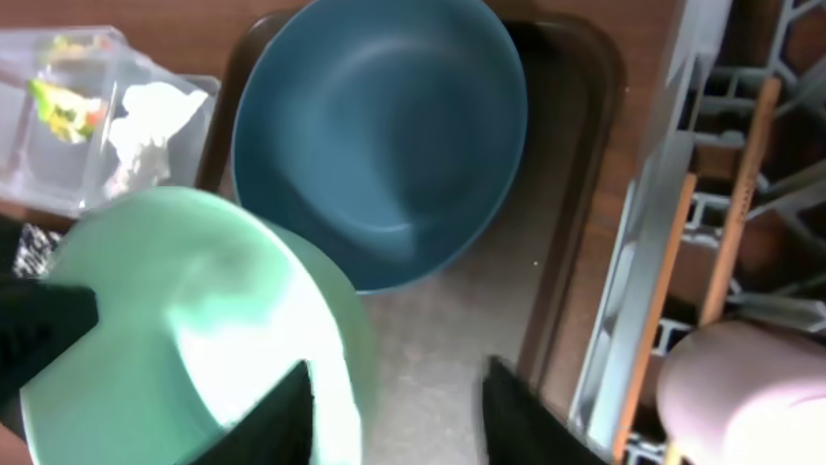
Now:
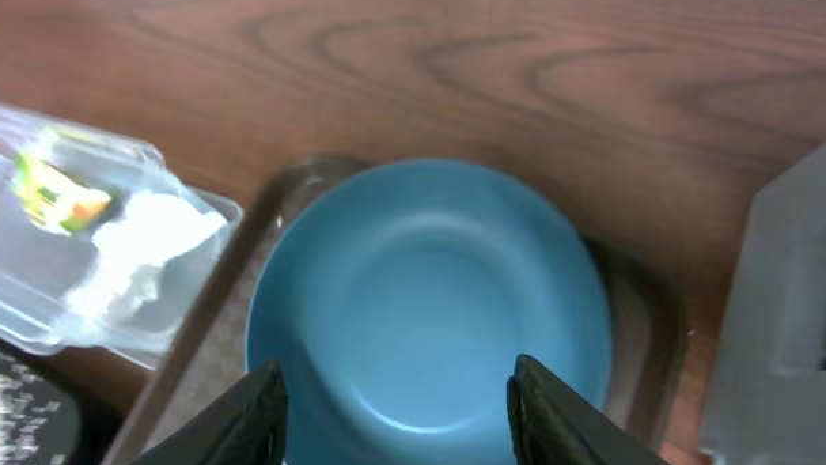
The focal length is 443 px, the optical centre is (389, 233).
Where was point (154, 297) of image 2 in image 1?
[167, 174]
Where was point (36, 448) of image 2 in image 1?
hidden
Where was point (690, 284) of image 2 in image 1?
[627, 44]
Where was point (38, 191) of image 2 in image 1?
[54, 111]
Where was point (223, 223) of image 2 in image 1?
[205, 97]
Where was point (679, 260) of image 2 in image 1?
[617, 22]
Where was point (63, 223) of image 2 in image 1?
[80, 131]
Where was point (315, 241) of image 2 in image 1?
[278, 87]
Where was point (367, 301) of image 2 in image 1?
[337, 133]
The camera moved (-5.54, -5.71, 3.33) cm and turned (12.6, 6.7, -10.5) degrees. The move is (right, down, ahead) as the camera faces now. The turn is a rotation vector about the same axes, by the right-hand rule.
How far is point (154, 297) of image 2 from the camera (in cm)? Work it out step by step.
Same point in image 1: (167, 174)
Lens distortion: small
Corrected for the turn = (167, 174) rotated by (-12.6, -6.7, 10.5) degrees = (109, 224)
Shift in y = 224 − 297 = -73 px
Pixels from centre = 224 − 233 = -9 px
Depth = (focal length × move down − pixels from centre × move ahead) / shift = (443 × (-5.71) − (-9) × 3.33) / (-73) = (-2529.53 − (-29.97)) / (-73) = -2499.56 / (-73) = 34.2 cm
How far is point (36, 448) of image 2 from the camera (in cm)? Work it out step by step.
Same point in image 1: hidden, so can't triangulate
Depth by eye ≈ 32.4 cm
